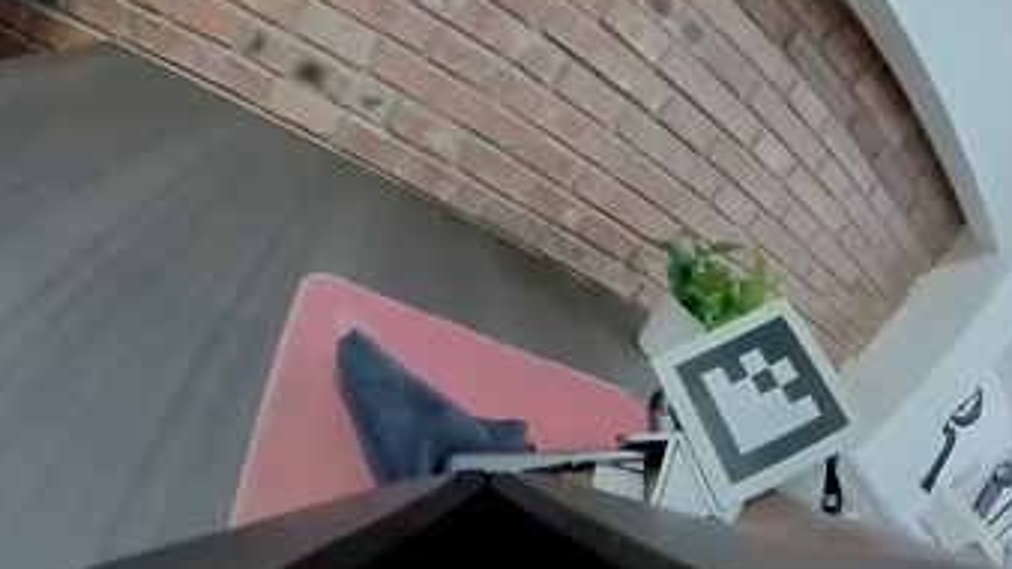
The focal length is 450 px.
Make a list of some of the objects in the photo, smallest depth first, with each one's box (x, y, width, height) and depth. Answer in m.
dark blue cloth: [338, 329, 192, 156], 0.248 m
green potted plant: [638, 231, 137, 125], 0.640 m

